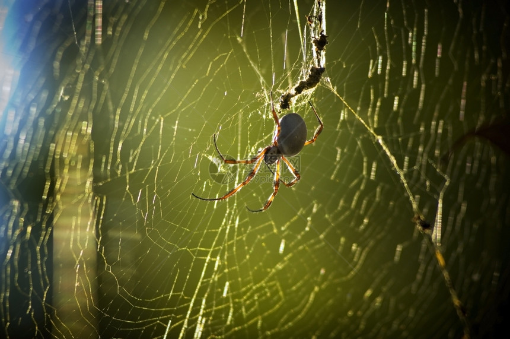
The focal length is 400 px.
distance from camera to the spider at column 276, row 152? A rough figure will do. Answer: It's roughly 0.15 metres from the lens.
